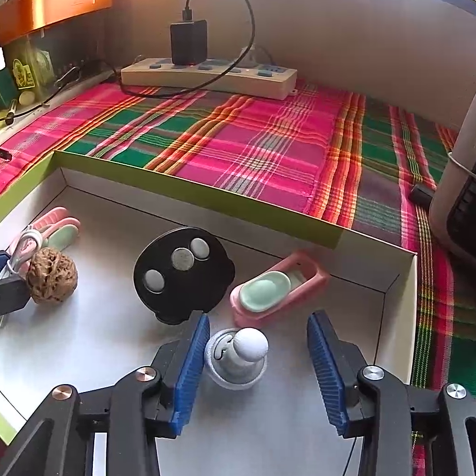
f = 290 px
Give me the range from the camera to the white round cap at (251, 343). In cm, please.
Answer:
9.8
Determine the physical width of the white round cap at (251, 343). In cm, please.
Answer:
1.3
